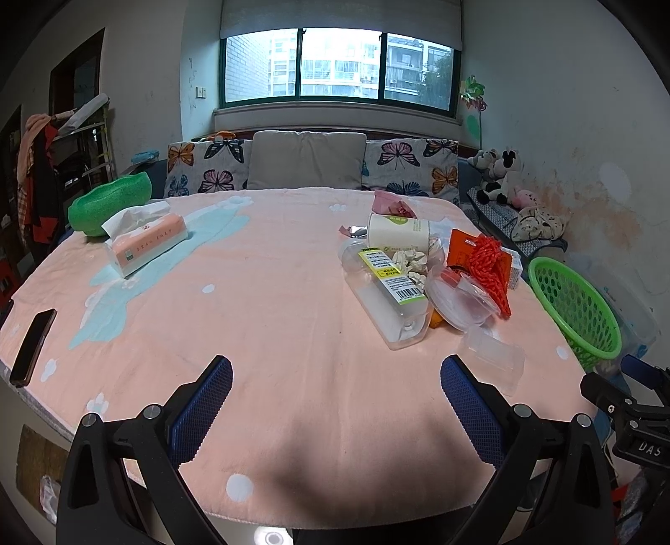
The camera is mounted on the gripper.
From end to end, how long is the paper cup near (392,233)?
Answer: 8.1 centimetres
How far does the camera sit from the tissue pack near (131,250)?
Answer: 33.4 centimetres
